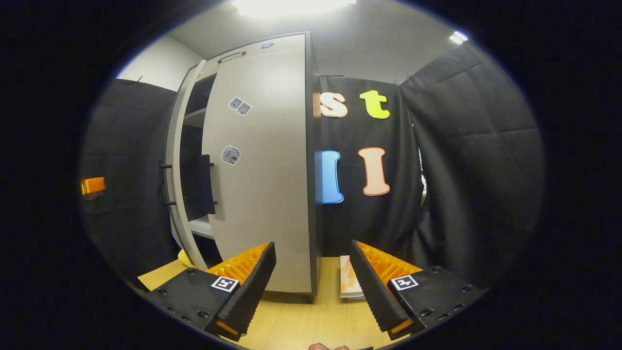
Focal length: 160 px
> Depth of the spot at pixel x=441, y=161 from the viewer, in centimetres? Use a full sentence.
The camera sees the spot at pixel x=441, y=161 at a depth of 58.4 centimeters.
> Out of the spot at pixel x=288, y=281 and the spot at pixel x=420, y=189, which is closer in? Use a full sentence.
For the spot at pixel x=288, y=281 versus the spot at pixel x=420, y=189, closer to the camera is the spot at pixel x=288, y=281.
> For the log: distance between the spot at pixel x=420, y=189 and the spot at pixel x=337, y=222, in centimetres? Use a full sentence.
The estimated distance from the spot at pixel x=337, y=222 to the spot at pixel x=420, y=189 is 57.4 centimeters.
